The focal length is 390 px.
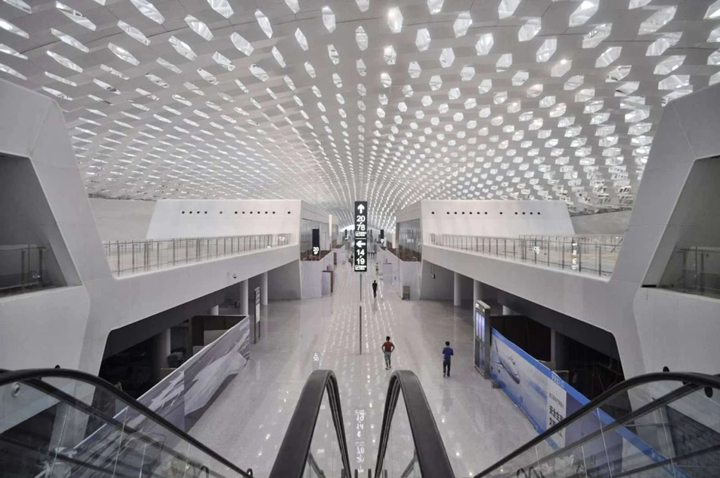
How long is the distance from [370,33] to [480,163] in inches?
796

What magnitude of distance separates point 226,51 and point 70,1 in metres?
4.89

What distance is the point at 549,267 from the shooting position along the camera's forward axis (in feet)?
27.8

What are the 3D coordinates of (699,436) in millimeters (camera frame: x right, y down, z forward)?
(1900, 1103, 2203)

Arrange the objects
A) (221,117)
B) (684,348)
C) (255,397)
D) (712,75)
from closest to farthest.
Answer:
(684,348) → (255,397) → (712,75) → (221,117)

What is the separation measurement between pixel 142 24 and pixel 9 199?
862 cm

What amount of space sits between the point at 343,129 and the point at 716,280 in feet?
75.5

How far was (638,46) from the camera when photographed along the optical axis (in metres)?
12.7

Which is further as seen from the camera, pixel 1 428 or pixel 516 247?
pixel 516 247

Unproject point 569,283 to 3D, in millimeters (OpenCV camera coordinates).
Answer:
(3972, 839, 7465)

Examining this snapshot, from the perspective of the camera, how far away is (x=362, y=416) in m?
8.64

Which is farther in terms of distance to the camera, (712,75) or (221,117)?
(221,117)

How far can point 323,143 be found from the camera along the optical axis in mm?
29859

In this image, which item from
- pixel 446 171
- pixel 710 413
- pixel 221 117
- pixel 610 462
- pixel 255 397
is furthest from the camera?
pixel 446 171

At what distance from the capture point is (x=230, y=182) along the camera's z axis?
41469 mm

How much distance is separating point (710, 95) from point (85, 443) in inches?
267

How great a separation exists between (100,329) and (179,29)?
398 inches

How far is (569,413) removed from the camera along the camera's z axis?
6.52m

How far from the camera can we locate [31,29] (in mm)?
10625

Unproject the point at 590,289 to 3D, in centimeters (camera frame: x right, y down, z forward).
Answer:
(396, 86, 678)

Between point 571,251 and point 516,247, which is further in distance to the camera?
point 516,247

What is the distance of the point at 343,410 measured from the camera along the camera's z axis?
8969mm

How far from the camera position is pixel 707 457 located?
2018mm
